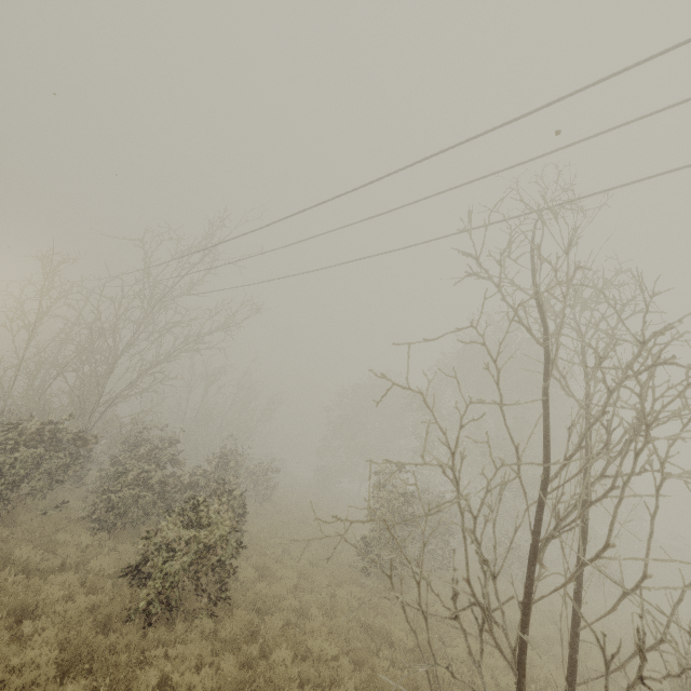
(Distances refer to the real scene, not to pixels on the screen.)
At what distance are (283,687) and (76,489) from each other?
1269 cm

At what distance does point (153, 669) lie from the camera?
18.5 feet

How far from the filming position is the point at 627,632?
13414 mm

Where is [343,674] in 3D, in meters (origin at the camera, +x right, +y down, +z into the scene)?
(-0.03, 6.36, 6.69)

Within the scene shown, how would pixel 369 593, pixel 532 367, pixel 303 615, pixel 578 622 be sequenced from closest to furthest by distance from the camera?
pixel 578 622 → pixel 303 615 → pixel 369 593 → pixel 532 367

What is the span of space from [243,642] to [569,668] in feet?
20.9

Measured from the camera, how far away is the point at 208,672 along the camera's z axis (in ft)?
17.4

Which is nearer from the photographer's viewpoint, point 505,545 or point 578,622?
point 578,622

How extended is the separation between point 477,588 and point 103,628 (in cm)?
1443

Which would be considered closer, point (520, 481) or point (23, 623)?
point (520, 481)

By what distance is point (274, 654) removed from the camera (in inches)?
248

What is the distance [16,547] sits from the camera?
8164 mm

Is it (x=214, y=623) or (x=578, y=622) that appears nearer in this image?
(x=578, y=622)

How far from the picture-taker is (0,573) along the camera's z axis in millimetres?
7125

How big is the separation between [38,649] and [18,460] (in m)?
6.28

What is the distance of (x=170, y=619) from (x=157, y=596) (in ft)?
3.92

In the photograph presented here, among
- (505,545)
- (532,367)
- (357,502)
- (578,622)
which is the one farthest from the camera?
(357,502)

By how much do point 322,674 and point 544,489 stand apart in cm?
573

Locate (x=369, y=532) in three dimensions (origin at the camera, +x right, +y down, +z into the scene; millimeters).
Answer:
(936, 7218, 13312)

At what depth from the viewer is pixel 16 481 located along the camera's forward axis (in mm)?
9758

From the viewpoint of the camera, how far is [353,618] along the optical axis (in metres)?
9.21

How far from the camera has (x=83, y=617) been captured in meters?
6.30
